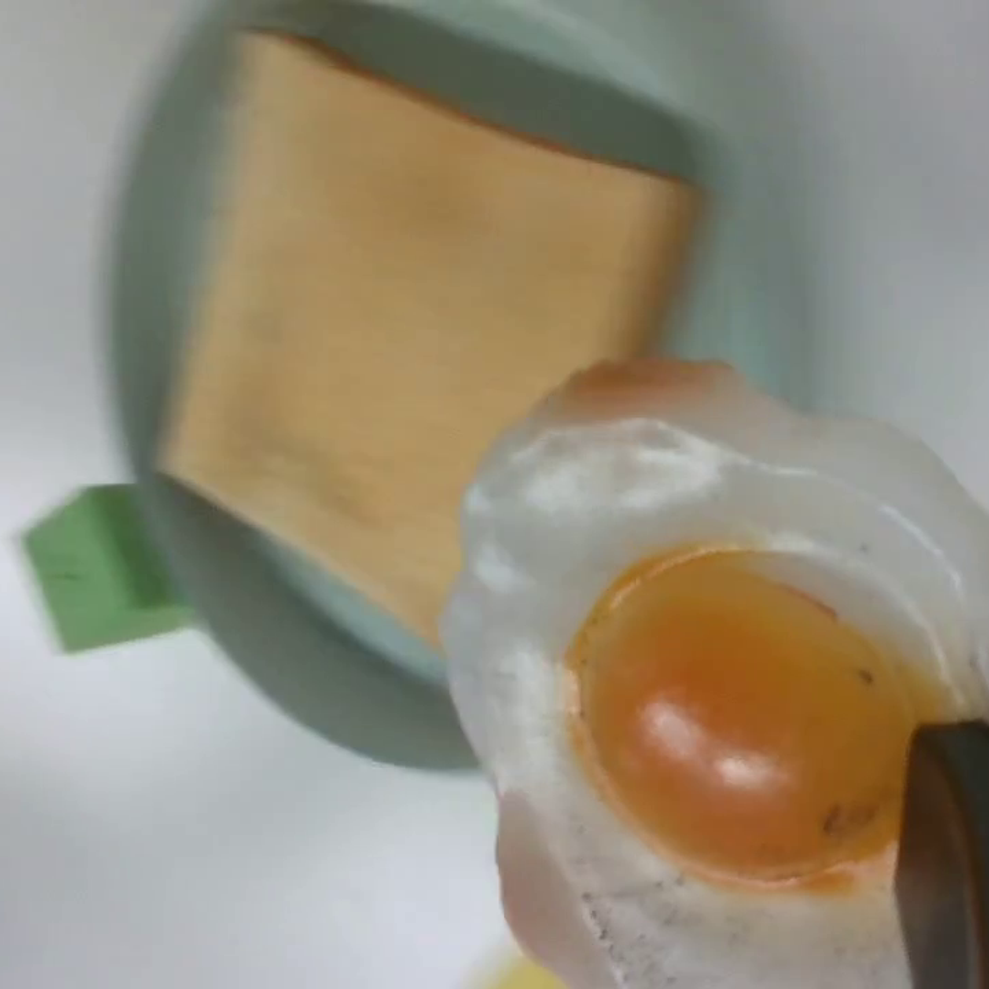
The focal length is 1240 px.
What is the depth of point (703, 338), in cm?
25.1
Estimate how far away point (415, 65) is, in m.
0.281
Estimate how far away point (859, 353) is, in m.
0.239
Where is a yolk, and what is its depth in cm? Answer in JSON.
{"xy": [745, 716], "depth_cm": 11.4}
